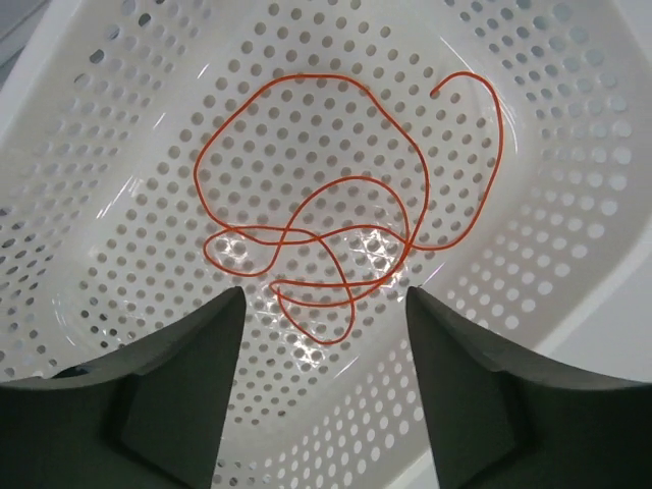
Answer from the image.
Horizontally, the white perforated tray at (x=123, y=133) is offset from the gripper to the left.
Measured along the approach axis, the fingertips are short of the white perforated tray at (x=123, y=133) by 108 millimeters.
